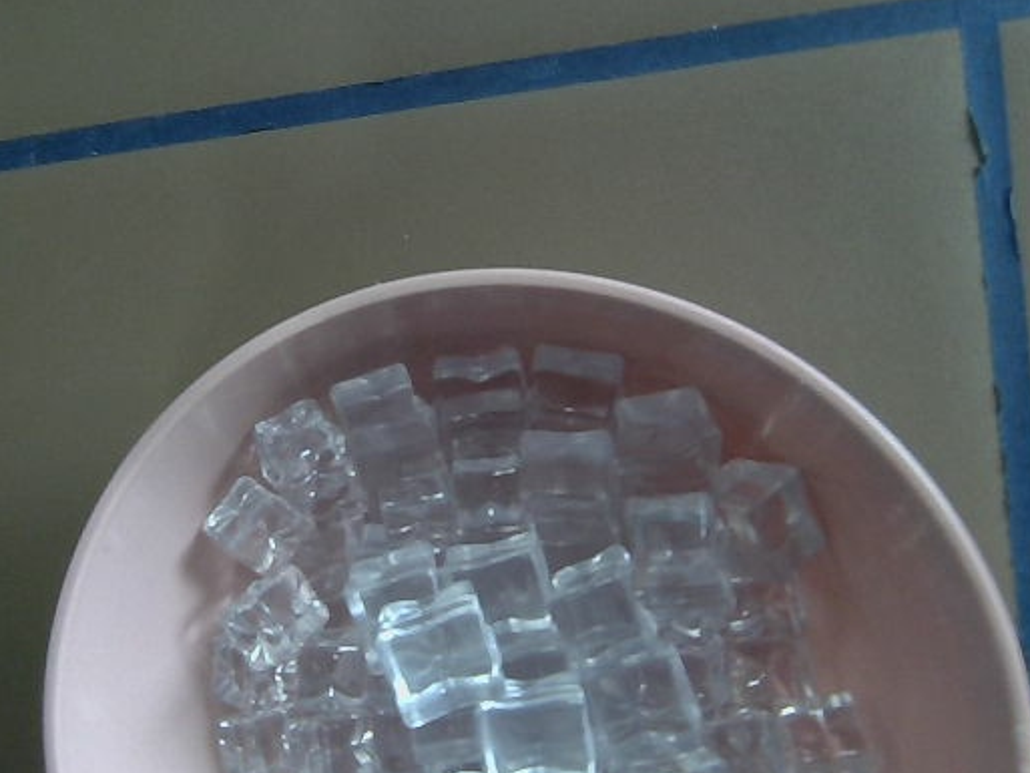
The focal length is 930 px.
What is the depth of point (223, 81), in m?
0.29
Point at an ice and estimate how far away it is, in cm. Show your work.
Position in the image: (251, 521)
Edge pixels: (221, 501), (292, 554)
Size in the image = √((292 - 221)² + (554 - 501)²) = 89 px
Actual size ≈ 2.3 cm
Depth = focal length × actual size / size in the image = 930 × 2.3 / 89 = 24.0 cm
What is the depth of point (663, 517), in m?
0.23
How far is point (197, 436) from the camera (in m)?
0.21
